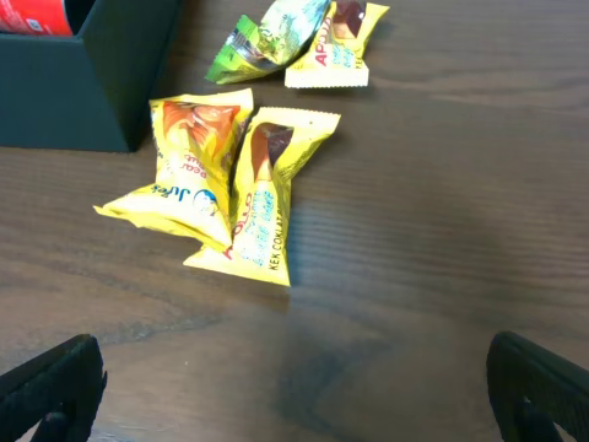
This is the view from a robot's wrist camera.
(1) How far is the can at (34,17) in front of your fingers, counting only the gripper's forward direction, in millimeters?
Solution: Looking down the gripper's axis, the fingertips are behind the can at (34,17) by 152 mm.
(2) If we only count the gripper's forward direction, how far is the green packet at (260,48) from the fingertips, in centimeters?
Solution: Ignoring sideways offset, the green packet at (260,48) is ahead of the fingertips along the gripper's pointing direction by 20.8 cm.
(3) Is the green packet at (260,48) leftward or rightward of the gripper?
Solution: Horizontally, the green packet at (260,48) is offset from the gripper to the left.
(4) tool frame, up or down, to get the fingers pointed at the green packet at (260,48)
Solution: For pointing at the green packet at (260,48), the required vertical shift in the gripper's own frame is up.
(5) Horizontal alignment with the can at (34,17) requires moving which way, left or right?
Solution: The lateral correction needed for the can at (34,17) is to the left.
